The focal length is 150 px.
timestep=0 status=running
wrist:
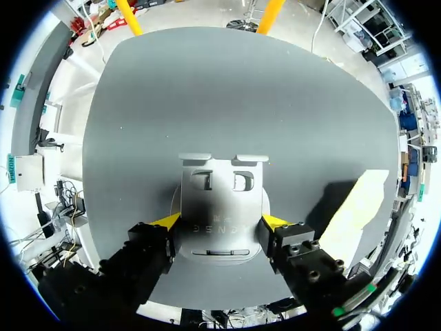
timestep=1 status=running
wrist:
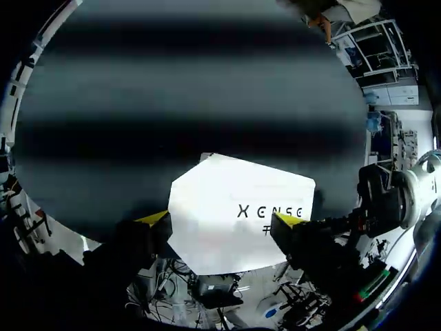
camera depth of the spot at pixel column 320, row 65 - 268 mm.
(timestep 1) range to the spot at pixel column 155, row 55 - 156 mm.
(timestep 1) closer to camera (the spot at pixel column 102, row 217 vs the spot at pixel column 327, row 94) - The spot at pixel column 102, row 217.
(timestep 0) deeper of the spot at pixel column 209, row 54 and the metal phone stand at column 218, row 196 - The spot at pixel column 209, row 54.
